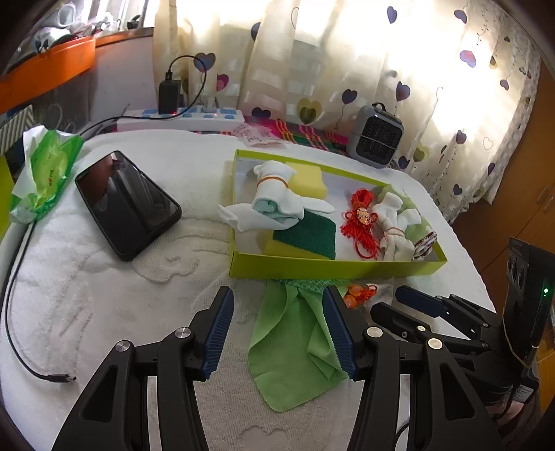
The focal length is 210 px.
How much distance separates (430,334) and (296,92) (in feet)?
1.657

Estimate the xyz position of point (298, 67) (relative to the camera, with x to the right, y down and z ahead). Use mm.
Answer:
(47, -370, 360)

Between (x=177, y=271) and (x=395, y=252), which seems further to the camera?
(x=395, y=252)

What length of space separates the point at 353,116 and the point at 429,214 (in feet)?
1.017

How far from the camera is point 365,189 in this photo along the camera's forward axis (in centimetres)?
27.2

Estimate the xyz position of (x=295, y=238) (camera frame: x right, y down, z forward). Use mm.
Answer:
(15, 2, 171)

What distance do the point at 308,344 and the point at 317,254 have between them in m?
0.072

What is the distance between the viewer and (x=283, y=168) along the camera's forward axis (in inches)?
7.86

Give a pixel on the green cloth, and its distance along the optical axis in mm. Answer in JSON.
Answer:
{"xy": [295, 350], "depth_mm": 145}

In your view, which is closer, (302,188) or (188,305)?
(188,305)

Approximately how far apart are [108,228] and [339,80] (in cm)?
52.0

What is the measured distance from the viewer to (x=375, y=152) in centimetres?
40.6

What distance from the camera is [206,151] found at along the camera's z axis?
0.910ft

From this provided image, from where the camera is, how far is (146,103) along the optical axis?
1.091ft

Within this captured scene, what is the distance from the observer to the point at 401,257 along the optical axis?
20.8 cm

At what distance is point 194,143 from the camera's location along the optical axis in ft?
0.943

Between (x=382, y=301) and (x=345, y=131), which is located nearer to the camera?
(x=382, y=301)

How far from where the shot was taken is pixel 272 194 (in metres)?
0.161
